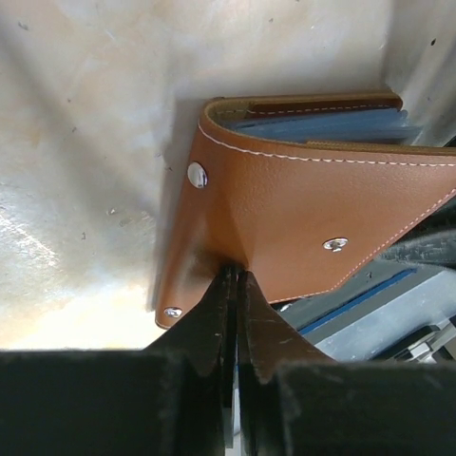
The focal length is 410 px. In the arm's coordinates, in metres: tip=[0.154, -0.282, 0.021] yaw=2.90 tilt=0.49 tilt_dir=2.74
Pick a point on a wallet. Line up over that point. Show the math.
Wallet: pixel (307, 190)
Going straight down, the gripper lands at: (218, 253)
Gap right in the picture ≈ 0.015 m
Gap up in the picture ≈ 0.051 m
Picture right, in the arm's axes = (cos(yaw), sin(yaw)) = (cos(2.90), sin(2.90)) = (-0.971, 0.239)
Picture up, in the arm's axes = (-sin(yaw), cos(yaw)) = (-0.239, -0.971)
Move = gap right × picture right + gap up × picture up = 0.015 × (-0.971, 0.239) + 0.051 × (-0.239, -0.971) = (-0.027, -0.046) m
New position = tip + move = (0.154, -0.282) + (-0.027, -0.046) = (0.127, -0.328) m
Distance to move = √((-0.027)² + (-0.046)²) = 0.053 m
Lined up before the move (within 0.02 m)? 0.053 ≥ 0.02, so no
